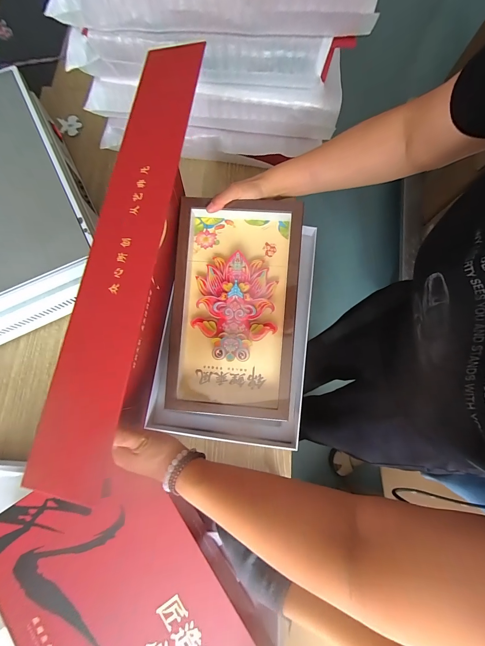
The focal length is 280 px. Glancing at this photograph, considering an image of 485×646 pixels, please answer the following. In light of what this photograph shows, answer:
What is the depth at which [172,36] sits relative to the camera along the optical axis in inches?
17.14

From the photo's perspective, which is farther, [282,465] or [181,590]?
[282,465]

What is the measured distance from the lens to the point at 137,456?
0.32 m

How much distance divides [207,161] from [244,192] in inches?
10.37

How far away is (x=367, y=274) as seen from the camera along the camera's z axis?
28.21 inches

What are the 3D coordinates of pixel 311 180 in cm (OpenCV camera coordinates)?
(10.4, -21.6, 41.9)

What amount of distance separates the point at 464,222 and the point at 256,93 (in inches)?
17.66

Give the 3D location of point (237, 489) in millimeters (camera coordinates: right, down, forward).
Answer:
(-5, 171, 284)

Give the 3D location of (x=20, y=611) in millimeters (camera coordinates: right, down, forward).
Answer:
(-289, 376, 359)

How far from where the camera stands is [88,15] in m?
0.41

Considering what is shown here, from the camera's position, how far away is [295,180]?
1.402 ft

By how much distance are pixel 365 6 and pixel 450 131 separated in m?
0.28

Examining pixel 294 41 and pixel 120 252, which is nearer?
pixel 120 252

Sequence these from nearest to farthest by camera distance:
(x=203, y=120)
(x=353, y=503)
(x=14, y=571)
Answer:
(x=353, y=503), (x=14, y=571), (x=203, y=120)

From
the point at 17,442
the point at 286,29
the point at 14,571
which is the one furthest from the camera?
the point at 17,442

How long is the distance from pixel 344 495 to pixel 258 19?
25.24 inches

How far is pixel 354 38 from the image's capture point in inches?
16.93

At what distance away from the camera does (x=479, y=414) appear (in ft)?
0.57

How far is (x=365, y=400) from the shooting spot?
477 mm

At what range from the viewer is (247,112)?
51.2 cm

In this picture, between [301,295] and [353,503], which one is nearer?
[353,503]

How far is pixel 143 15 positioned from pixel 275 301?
1.558 feet

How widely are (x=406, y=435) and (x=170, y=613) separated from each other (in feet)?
1.31
